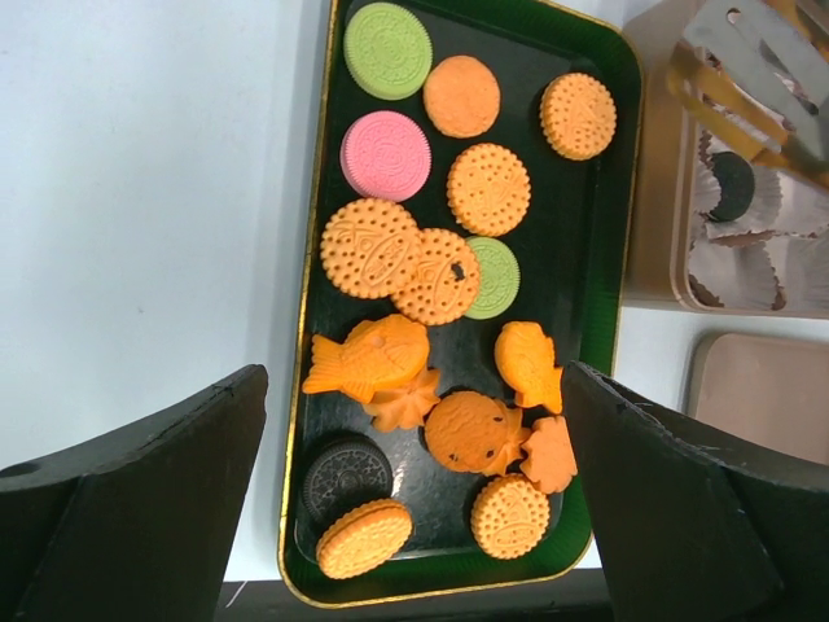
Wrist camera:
hey, could you tell me where the orange cookie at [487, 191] is compared to the gripper's fingertips? i'd like x, y, z in centimeters, with the camera's axes being x forward, y left, z up.
Answer: (11.6, -3.8, 8.3)
